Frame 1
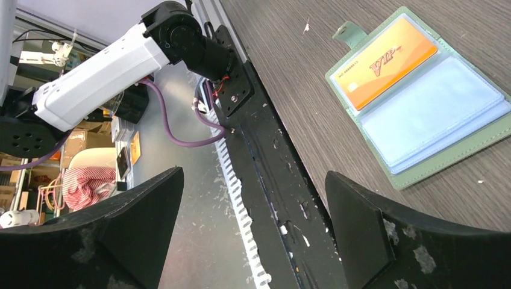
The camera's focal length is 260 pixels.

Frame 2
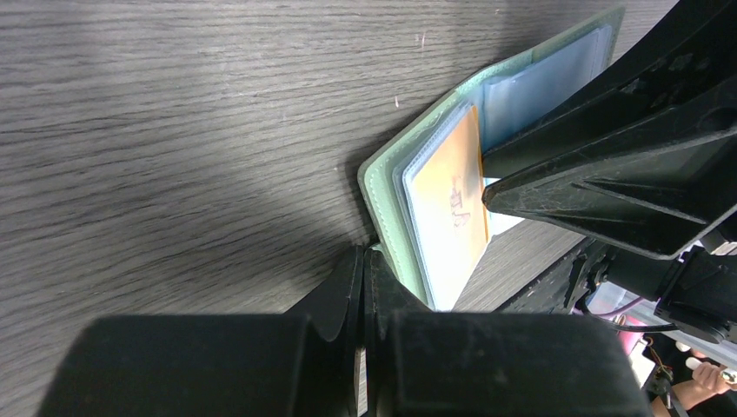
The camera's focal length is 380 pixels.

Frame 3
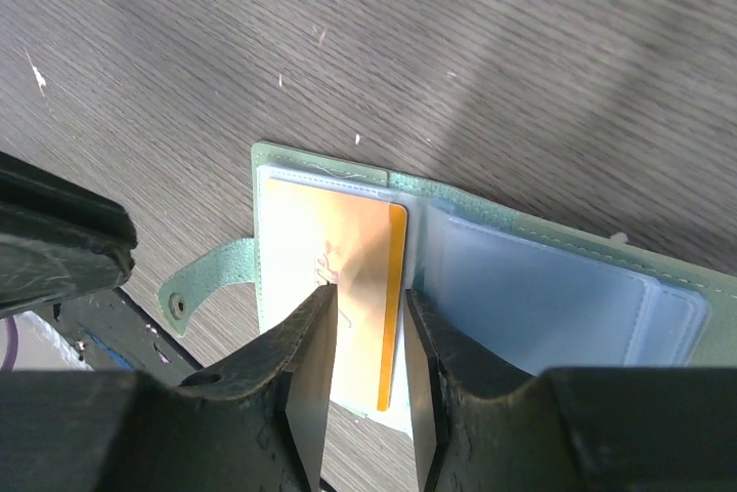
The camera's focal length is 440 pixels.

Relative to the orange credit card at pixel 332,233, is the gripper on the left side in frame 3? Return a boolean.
False
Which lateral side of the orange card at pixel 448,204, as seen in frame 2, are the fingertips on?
Left.
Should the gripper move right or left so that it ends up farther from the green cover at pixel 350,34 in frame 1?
Left.
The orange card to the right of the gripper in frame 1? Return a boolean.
True
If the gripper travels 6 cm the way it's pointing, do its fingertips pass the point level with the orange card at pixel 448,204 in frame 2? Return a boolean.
True
